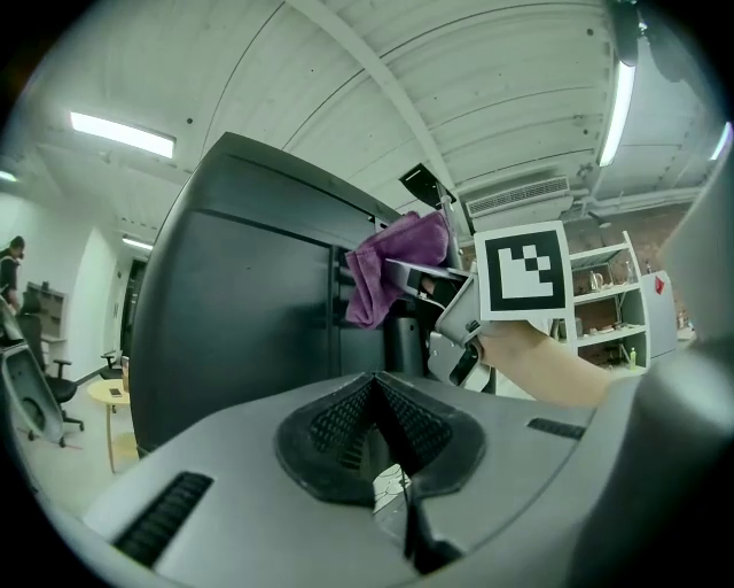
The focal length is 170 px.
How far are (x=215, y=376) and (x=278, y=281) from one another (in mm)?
153

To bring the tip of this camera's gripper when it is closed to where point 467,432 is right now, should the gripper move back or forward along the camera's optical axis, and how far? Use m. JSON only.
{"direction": "back", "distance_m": 0.063}

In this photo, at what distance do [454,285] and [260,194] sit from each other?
1.083 ft

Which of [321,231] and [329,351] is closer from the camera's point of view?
[329,351]

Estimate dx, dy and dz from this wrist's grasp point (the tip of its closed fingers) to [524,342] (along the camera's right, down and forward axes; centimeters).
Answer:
(12.2, -1.0, 0.2)

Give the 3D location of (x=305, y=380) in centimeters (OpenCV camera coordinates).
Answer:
(-9.0, 13.0, 22.6)

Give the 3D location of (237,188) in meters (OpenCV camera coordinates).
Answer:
(-0.221, -0.173, 0.229)

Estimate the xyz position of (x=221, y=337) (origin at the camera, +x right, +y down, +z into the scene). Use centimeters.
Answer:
(-18.3, 5.8, 17.6)

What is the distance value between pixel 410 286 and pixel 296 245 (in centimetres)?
20.6

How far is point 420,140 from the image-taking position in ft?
3.655

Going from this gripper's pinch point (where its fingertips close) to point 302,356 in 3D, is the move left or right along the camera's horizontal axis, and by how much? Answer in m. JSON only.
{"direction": "left", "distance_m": 0.104}

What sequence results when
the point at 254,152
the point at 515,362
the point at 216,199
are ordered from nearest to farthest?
1. the point at 515,362
2. the point at 216,199
3. the point at 254,152

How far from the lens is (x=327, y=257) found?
0.309 m

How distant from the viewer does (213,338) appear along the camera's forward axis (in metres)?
0.169

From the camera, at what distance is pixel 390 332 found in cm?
34.6

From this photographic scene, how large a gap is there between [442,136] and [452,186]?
53.0 cm

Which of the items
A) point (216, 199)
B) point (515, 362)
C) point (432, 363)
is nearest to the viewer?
point (515, 362)

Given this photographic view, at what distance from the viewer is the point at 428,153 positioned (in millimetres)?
1221

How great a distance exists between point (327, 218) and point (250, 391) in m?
0.323

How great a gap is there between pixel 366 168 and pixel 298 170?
1614 mm

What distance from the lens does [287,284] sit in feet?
0.820

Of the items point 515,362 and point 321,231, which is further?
point 321,231

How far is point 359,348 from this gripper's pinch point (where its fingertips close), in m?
0.198

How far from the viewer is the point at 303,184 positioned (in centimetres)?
32.3

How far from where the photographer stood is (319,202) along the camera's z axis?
334mm

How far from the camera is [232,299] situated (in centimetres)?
19.6
